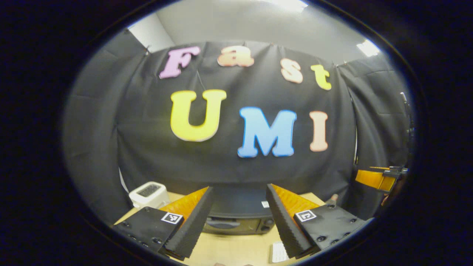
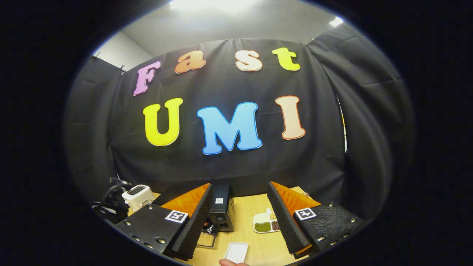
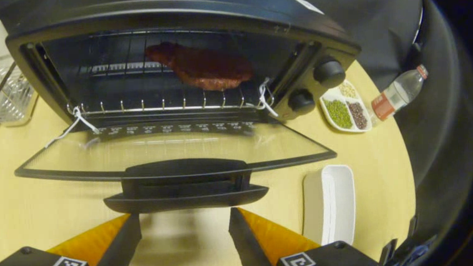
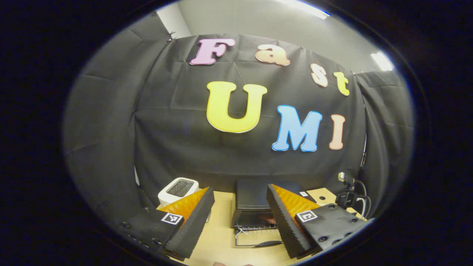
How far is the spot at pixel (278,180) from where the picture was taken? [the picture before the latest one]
28.1 centimetres, roughly.

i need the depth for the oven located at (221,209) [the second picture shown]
Close to 34.3 centimetres.

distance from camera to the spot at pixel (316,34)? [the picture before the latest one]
Depth: 15.2 centimetres.

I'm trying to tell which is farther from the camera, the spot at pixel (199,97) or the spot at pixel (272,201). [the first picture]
The spot at pixel (199,97) is further.

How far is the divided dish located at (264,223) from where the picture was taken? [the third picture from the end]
The divided dish located at (264,223) sits about 37.6 centimetres away.

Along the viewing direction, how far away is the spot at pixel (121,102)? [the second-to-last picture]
Depth: 21.2 centimetres.

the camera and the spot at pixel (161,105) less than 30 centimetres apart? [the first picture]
no

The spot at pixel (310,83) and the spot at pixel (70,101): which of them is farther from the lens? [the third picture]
The spot at pixel (310,83), it's more distant.

